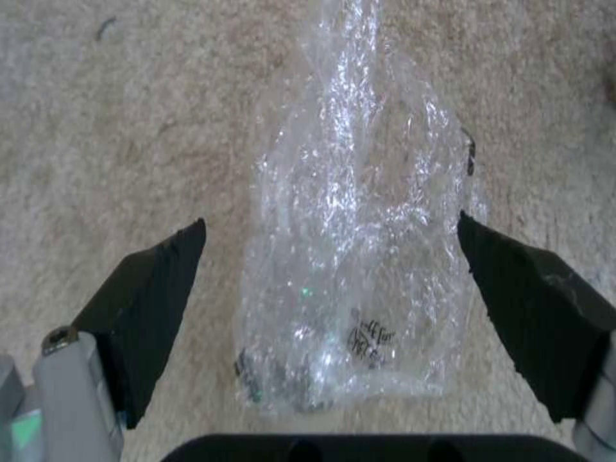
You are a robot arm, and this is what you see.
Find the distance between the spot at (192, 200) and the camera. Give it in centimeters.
~15.9 cm.
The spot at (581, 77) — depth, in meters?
~0.149 m.
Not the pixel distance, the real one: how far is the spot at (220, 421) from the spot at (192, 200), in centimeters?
~8.3 cm.
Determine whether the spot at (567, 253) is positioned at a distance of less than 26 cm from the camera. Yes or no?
Yes.
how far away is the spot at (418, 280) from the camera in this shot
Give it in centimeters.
~14.9 cm.
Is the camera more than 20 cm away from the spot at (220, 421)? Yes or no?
No.
